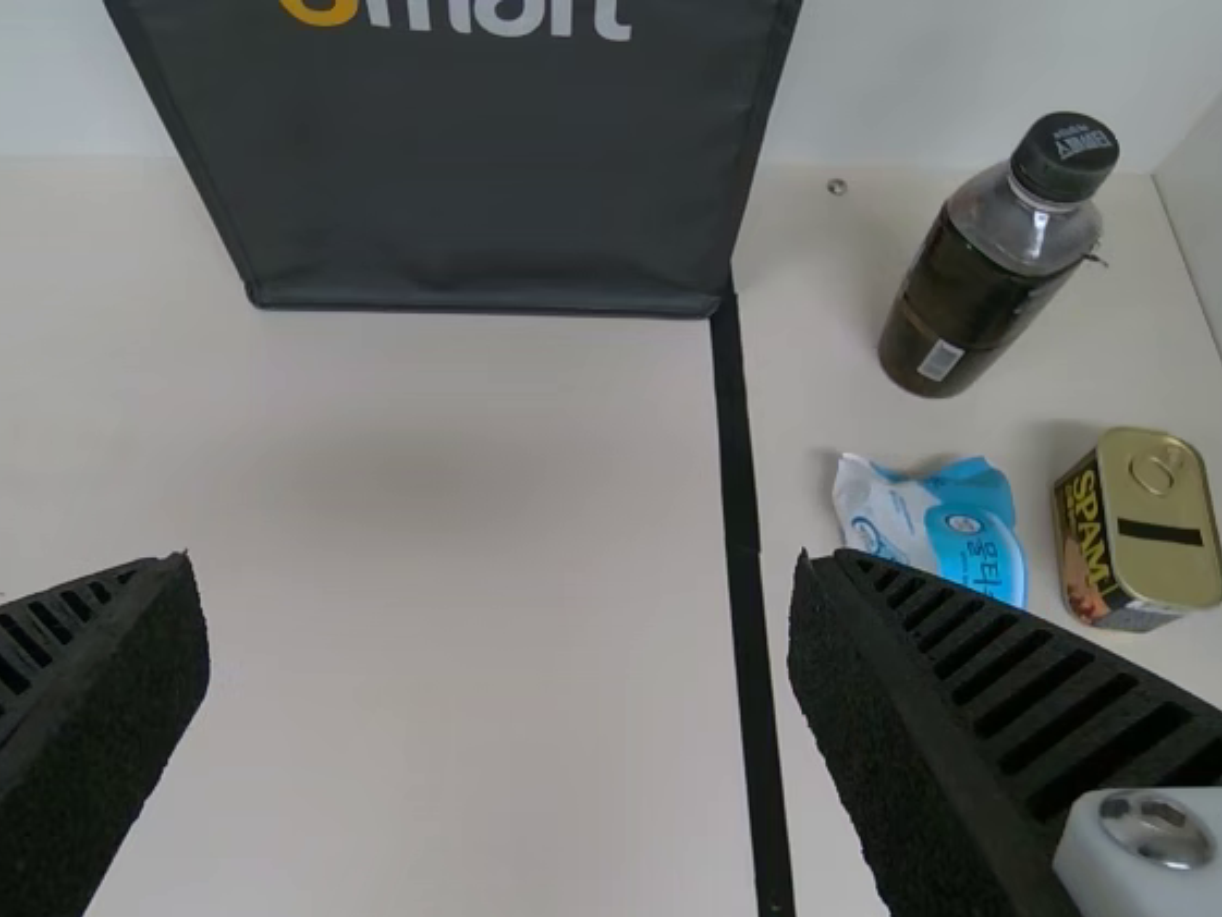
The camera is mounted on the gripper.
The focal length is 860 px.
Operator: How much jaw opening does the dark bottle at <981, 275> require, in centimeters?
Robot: Just about 7.2 cm.
